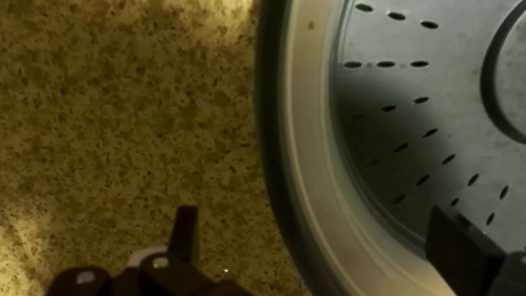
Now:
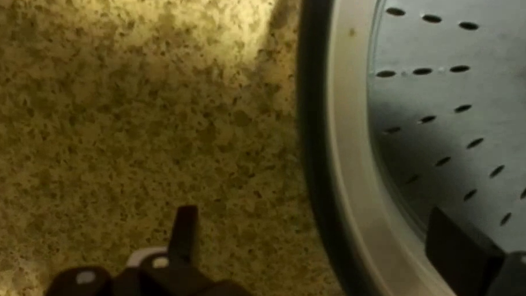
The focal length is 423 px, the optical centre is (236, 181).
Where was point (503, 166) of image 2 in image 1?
[453, 155]
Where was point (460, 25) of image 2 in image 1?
[422, 24]
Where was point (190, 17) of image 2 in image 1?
[178, 0]
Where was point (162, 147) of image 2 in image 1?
[146, 120]
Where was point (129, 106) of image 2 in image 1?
[117, 81]
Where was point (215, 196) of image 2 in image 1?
[193, 169]
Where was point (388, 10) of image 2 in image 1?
[358, 6]
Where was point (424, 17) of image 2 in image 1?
[390, 14]
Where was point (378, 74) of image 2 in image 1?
[345, 64]
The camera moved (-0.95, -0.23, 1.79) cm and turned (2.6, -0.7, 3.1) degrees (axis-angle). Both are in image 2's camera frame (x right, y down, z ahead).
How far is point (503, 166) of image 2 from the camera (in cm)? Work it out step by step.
Same point in image 1: (453, 155)
Lens distortion: small
Corrected for the turn = (453, 155) rotated by (-2.6, 0.7, -3.1) degrees = (458, 162)
Shift in x = 458 − 503 = -45 px
Pixels from centre = 458 − 236 = 222 px
Depth = (focal length × move right − pixels from centre × move ahead) ÷ shift = (423 × (-0.95) − 222 × 1.79) ÷ (-45) = (-401.85 − 397.38) ÷ (-45) = -799.23 ÷ (-45) = 17.8 cm
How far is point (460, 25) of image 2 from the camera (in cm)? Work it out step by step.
Same point in image 1: (422, 24)
Lens distortion: small
Corrected for the turn = (422, 24) rotated by (-2.6, 0.7, -3.1) degrees = (417, 35)
Shift in x = 417 − 460 = -43 px
Pixels from centre = 417 − 236 = 181 px
Depth = (focal length × move right − pixels from centre × move ahead) ÷ shift = (423 × (-0.95) − 181 × 1.79) ÷ (-43) = (-401.85 − 323.99) ÷ (-43) = -725.84 ÷ (-43) = 16.9 cm
